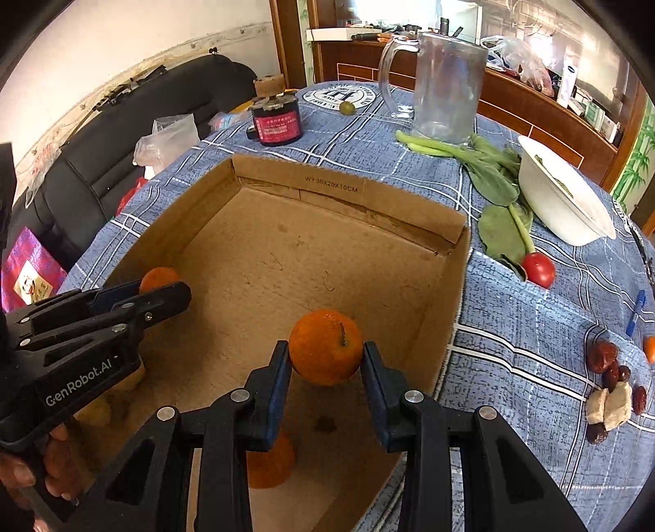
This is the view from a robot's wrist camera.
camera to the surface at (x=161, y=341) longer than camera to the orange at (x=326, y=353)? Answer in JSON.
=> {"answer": true}
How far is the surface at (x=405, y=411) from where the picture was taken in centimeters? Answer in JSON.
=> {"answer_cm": 7.1}
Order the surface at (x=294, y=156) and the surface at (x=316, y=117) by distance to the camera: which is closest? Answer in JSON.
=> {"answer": "surface at (x=294, y=156)"}
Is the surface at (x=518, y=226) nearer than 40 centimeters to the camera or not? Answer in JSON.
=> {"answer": true}
